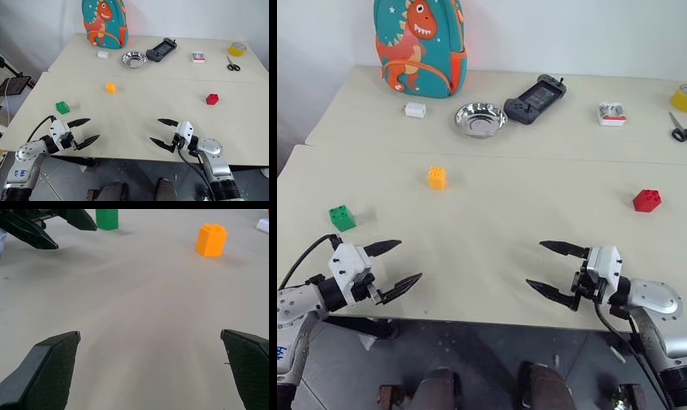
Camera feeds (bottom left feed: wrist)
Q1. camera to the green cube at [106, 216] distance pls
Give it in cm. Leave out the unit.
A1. 39.2

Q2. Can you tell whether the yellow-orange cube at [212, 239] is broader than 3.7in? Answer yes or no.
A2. No.

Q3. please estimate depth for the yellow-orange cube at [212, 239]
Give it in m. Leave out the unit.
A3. 0.313

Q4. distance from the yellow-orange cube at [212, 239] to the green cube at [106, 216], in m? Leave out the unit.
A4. 0.206

